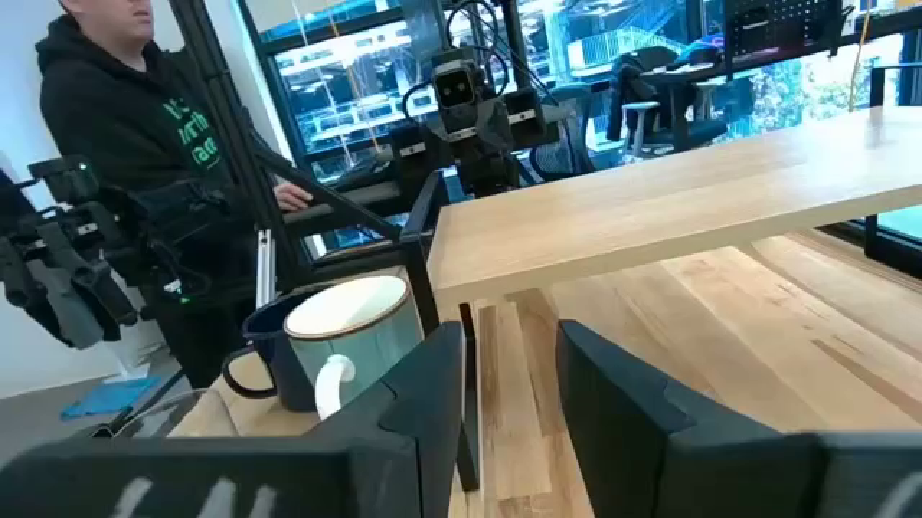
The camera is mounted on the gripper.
Lateral offset, tool tip to the black mug near x=267, y=346?
Answer: left by 7.4 in
Lateral offset, tool tip to the teal mug near x=353, y=331?
Answer: left by 3.4 in
Looking at this photo, what's the depth of the black mug near x=267, y=346?
Answer: 16.1 in
